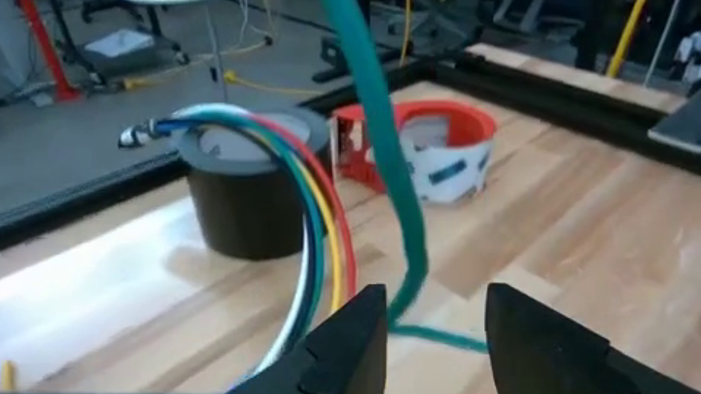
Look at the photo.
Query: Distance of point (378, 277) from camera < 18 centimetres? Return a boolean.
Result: false
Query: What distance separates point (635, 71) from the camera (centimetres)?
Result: around 253.8 centimetres
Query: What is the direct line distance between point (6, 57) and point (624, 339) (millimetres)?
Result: around 3368 millimetres
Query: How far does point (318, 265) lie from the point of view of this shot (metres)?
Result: around 0.271 metres
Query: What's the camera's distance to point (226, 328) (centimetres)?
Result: around 29.0 centimetres
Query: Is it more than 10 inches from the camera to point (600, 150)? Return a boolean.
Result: true
